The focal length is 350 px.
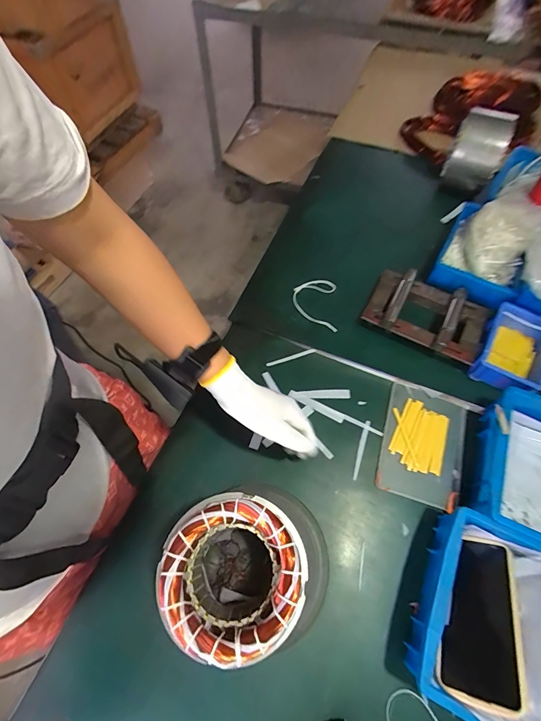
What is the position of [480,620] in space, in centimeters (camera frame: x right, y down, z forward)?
(24.2, 30.0, 40.3)

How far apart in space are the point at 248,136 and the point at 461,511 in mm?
2149

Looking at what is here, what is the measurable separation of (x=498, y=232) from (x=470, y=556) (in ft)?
1.770

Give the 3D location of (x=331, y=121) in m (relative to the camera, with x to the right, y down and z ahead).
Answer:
(0.325, -1.279, 1.867)

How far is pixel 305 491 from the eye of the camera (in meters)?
0.531

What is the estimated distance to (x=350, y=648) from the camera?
441 mm

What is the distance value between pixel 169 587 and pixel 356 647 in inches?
11.05

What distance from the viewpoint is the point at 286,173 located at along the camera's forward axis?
1.740m

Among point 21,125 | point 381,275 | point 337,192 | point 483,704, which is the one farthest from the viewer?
point 337,192

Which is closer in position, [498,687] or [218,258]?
[498,687]

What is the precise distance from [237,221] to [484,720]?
207.6 centimetres

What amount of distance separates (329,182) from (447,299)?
29.50 inches

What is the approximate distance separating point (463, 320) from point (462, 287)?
0.059m

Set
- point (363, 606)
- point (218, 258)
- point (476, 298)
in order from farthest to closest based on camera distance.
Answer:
point (218, 258) > point (476, 298) > point (363, 606)

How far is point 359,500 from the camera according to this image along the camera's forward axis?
51.8 centimetres

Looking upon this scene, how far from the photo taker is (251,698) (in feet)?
1.393

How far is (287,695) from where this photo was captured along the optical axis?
0.422 m

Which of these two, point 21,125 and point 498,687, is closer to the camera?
point 21,125

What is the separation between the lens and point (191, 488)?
1.793 feet

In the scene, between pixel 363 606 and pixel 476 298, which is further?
pixel 476 298

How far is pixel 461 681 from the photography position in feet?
1.181

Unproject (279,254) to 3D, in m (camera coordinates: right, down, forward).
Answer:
(0.018, -0.229, 0.752)

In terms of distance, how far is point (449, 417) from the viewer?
0.570m
